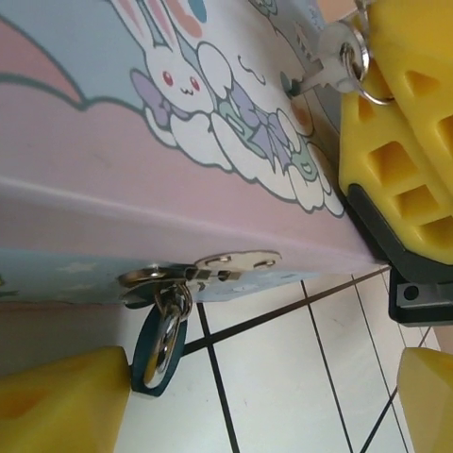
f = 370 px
**Suppose I flip the picture like a mirror. Where does the padlock seen at <160, 343> land relative to the key seen at <327, 69>: right or left?**
right

**In the camera view, does sliding the key seen at <327, 69> away from the padlock seen at <160, 343> mean moving it right or left?**
right

**With y measured downward from the top of the image, whose center has the lower y number, the padlock seen at <160, 343> or the key seen at <327, 69>?**
the key

**If y increases upward from the bottom of the image, is the y of the key seen at <327, 69> minus the y of the padlock seen at <160, 343> negative or positive?**
positive

